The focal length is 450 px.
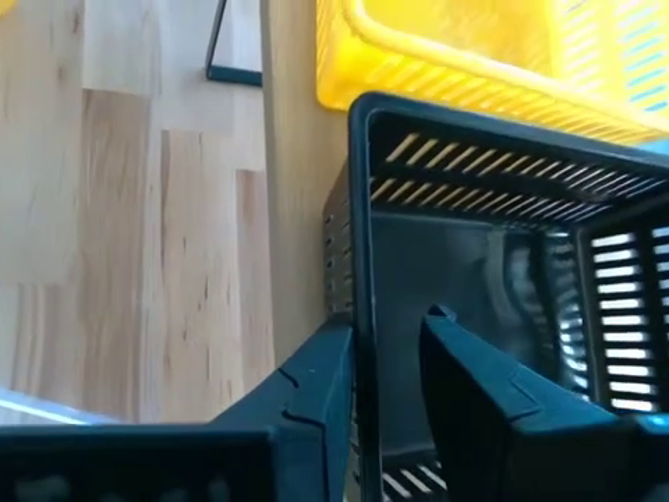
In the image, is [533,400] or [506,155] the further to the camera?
[506,155]

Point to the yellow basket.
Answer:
(505, 56)

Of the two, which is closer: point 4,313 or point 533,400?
point 533,400

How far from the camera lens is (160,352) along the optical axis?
269 mm

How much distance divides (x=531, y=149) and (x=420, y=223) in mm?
49

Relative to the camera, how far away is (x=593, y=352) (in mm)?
194

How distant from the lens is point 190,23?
308 mm

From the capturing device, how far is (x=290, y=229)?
154 mm

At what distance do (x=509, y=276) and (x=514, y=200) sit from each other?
0.116 feet

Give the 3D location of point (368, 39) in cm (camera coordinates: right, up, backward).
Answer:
(0.8, 5.1, -10.9)

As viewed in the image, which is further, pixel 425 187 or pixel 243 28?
pixel 243 28

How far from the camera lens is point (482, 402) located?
6.8 centimetres

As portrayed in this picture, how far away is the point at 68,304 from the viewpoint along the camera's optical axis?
0.25 metres

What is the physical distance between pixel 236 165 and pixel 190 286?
0.285 feet

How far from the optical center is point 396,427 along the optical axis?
0.15m

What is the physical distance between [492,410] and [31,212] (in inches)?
10.71

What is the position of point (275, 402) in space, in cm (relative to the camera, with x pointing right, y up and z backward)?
(-0.8, -2.1, -6.3)

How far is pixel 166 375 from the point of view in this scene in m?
0.27
